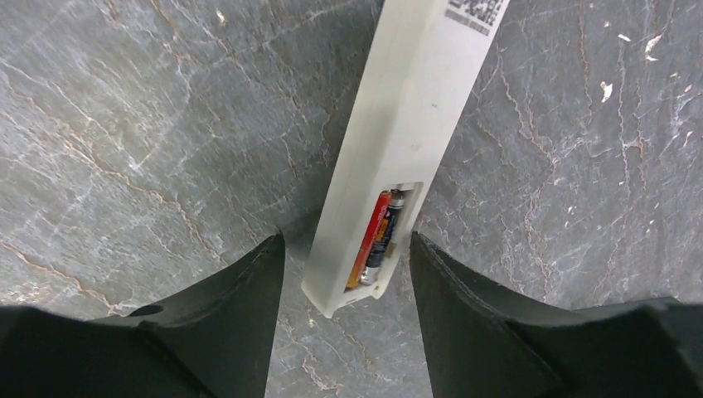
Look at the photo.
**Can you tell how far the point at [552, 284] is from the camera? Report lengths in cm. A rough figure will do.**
23 centimeters.

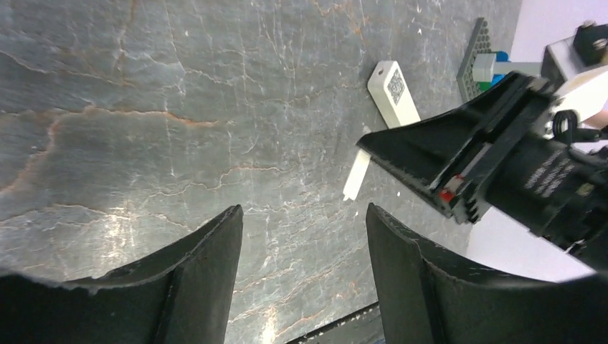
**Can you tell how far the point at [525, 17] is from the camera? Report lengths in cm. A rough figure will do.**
77 centimeters.

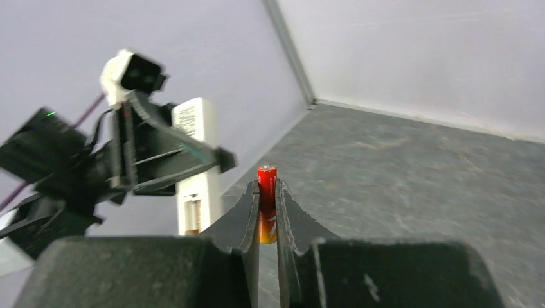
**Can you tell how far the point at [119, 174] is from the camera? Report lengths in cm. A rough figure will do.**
25 centimeters.

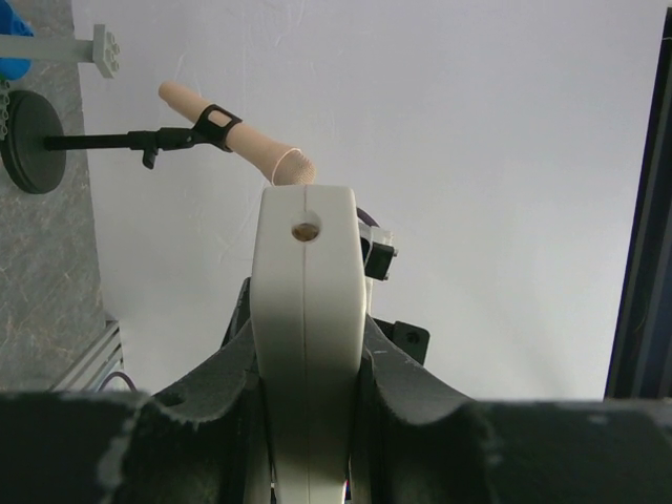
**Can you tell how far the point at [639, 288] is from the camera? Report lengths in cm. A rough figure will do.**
227 centimeters.

